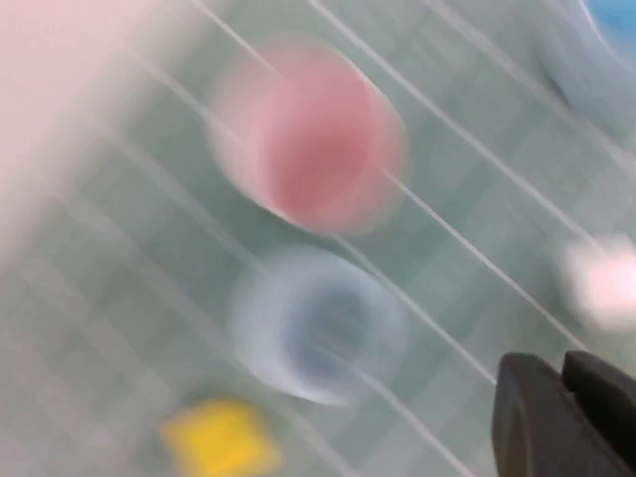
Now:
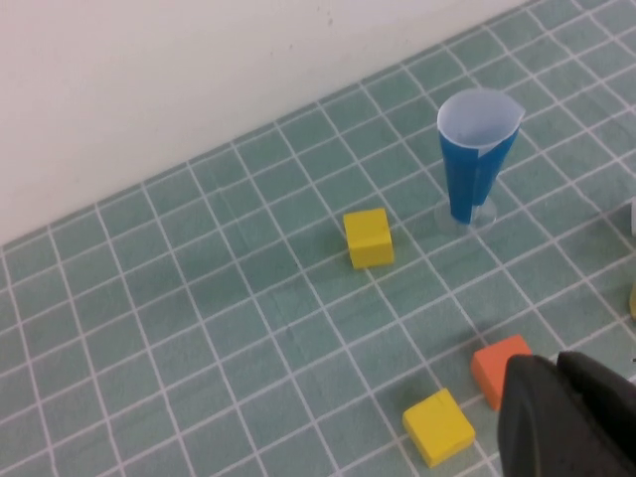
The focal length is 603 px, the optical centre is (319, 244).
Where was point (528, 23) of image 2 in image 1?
out of view
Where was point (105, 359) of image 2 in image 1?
out of view
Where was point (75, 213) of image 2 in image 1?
out of view
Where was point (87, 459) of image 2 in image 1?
out of view
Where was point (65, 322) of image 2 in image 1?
out of view
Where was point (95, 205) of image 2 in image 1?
out of view
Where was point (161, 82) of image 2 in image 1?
out of view
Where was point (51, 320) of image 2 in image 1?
out of view
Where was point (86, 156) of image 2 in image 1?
out of view
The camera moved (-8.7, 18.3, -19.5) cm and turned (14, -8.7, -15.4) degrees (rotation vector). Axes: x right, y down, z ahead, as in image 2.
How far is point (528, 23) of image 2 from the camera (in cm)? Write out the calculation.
In image 1: out of view, so can't triangulate
Depth by eye ≈ 65.7 cm
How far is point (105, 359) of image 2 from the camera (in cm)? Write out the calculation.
In image 1: out of view, so can't triangulate
Depth by eye ≈ 51.9 cm
